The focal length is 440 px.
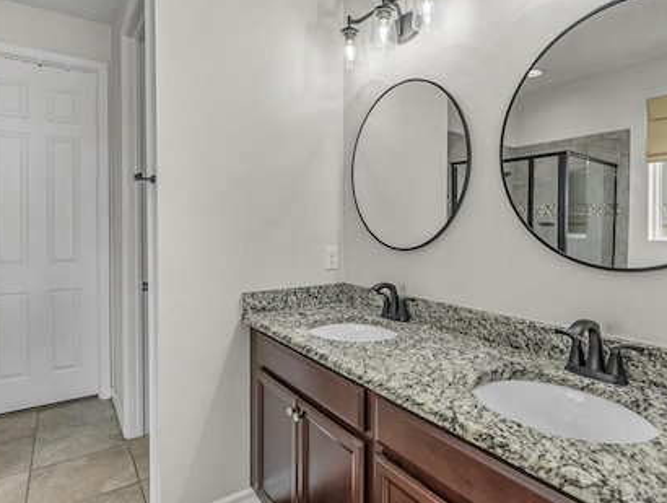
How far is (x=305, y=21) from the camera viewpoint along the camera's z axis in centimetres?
211

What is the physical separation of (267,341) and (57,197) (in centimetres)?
221

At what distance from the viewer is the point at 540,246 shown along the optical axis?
136cm

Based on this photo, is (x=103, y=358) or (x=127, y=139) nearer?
(x=127, y=139)

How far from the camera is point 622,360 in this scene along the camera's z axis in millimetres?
1113

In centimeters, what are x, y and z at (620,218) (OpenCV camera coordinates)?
(81, -9, 115)

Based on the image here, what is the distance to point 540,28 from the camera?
132 centimetres

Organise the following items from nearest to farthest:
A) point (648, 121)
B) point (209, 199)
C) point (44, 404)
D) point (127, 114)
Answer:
point (648, 121)
point (209, 199)
point (127, 114)
point (44, 404)

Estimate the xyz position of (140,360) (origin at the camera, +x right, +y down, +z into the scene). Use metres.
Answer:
(-1.15, 0.65, 2.79)

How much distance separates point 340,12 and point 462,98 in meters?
1.01

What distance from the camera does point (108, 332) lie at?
3344mm

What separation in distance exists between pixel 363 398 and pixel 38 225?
2.83 metres

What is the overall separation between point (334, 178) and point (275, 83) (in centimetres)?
53

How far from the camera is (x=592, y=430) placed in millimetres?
1053

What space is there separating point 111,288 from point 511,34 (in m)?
3.05

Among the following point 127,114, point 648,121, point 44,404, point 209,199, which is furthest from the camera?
point 44,404

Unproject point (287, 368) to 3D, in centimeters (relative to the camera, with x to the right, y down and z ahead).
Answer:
(-16, 44, 169)

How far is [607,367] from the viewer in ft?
3.67

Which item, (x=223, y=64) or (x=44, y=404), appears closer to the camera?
(x=223, y=64)

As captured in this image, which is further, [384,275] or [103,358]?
[103,358]

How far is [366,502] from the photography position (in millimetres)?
1279

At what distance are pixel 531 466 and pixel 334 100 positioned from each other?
1.88 m

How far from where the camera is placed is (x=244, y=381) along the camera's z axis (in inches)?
80.2
